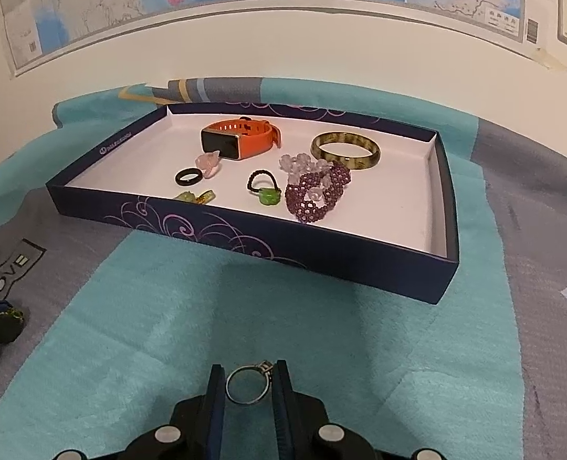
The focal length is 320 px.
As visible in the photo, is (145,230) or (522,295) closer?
(522,295)

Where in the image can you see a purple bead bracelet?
(317,189)

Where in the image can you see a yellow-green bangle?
(345, 151)

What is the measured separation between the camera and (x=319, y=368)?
0.129 metres

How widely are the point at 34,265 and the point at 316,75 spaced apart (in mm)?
351

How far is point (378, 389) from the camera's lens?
0.394 ft

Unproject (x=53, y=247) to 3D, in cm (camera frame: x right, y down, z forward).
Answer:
(-17.2, 0.5, 19.9)

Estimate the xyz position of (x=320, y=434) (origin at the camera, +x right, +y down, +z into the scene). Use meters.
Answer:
(0.011, 0.052, 0.071)

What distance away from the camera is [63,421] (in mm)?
101

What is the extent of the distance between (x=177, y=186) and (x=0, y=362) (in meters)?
0.182

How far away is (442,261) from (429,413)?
0.068 meters

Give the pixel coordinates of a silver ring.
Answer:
(248, 384)

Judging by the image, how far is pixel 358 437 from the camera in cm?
6.9

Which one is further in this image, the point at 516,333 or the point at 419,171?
the point at 419,171

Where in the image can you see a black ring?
(188, 177)

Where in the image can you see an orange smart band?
[238, 137]

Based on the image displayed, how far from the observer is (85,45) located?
417mm

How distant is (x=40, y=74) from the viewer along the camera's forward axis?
0.477 meters

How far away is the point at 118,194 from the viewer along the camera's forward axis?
18.9 centimetres

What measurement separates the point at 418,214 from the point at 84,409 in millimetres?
235

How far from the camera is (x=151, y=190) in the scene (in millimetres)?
245

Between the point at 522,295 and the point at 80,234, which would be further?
the point at 80,234
